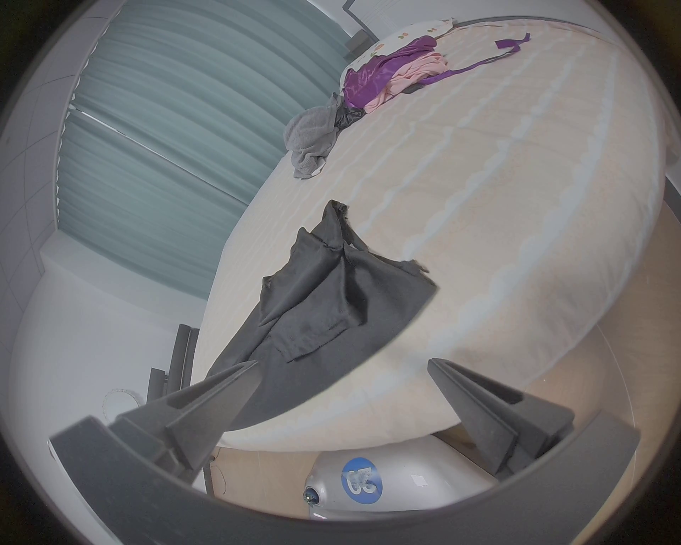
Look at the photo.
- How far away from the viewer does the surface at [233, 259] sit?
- About 78.0 centimeters.
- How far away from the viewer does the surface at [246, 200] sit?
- About 153.3 centimeters.
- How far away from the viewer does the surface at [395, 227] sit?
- About 18.0 centimeters.
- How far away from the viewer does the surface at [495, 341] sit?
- About 8.6 centimeters.
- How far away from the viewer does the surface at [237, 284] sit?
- About 55.0 centimeters.
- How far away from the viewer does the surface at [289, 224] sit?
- About 40.2 centimeters.
